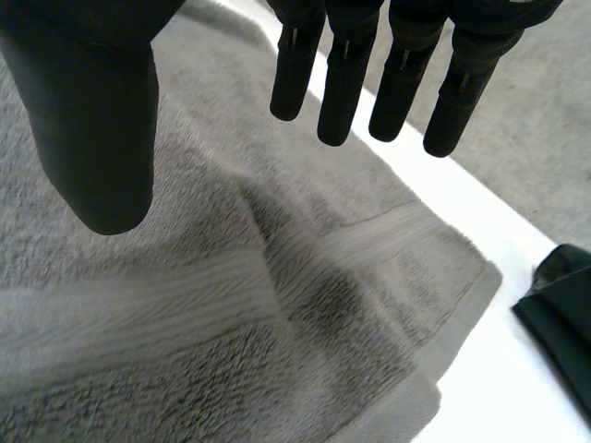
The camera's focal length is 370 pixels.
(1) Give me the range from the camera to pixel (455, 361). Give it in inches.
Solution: Looks like 8.7 in.
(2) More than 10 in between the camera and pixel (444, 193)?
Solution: yep
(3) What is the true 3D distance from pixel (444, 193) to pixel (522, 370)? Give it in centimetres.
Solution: Somewhere around 25.9 cm.
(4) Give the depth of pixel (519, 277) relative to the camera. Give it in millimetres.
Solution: Looks like 374 mm.
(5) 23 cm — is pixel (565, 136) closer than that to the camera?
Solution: nope
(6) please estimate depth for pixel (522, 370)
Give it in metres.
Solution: 0.246 m, roughly.
